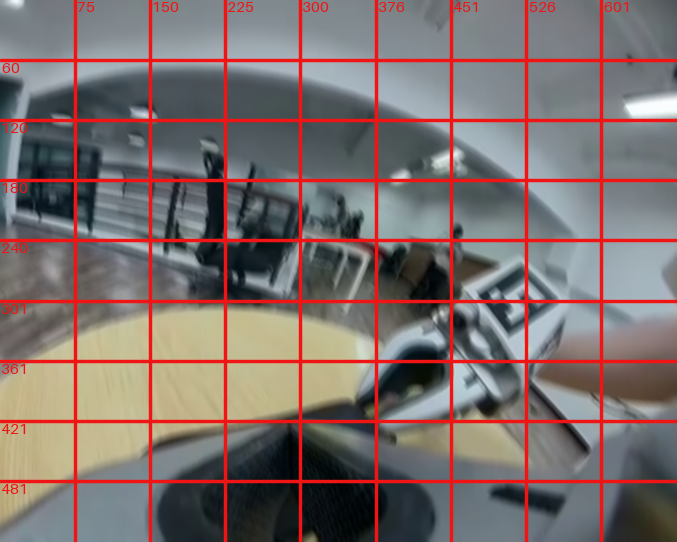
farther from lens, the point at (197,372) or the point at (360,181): the point at (360,181)
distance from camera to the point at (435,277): 4.49 m
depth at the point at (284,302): 2.28 m
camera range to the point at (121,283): 1.35 m
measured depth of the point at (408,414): 0.17 m
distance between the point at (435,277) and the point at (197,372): 4.78 m
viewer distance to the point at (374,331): 2.48 m
